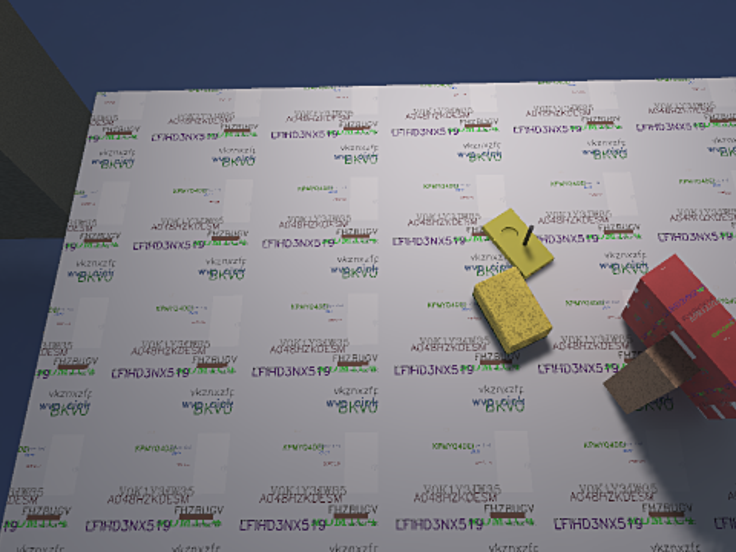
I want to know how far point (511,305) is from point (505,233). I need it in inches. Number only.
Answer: 4.7
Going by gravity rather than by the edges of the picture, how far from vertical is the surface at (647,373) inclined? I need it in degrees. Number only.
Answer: 0
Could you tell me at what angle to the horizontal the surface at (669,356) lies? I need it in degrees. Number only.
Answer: 0
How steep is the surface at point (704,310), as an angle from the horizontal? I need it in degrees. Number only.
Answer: 17
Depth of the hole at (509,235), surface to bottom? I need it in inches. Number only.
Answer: 0.2
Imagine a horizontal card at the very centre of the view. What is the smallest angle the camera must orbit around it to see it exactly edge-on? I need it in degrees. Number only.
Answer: 67
